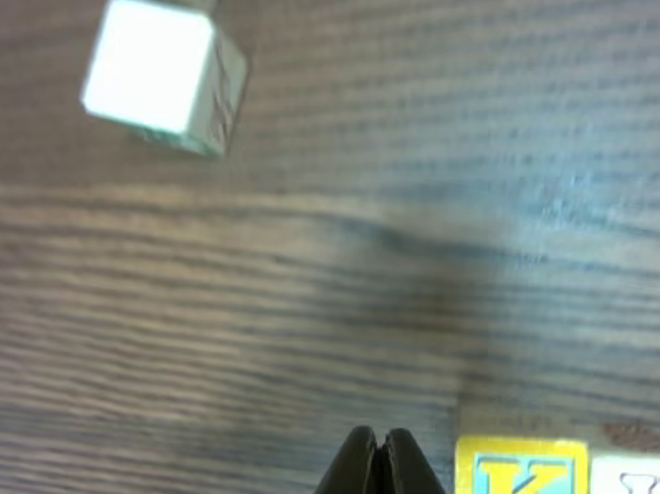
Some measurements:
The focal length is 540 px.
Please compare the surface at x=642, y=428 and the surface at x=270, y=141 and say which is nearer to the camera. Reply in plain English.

The nearer one is the surface at x=642, y=428.

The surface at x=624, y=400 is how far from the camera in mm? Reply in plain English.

It's 140 mm away.

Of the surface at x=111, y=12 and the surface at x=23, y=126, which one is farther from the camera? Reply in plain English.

I think the surface at x=23, y=126.

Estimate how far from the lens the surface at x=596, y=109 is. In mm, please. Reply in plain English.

That's 147 mm.

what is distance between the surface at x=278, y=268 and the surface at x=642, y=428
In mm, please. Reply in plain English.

I'd say 113 mm.

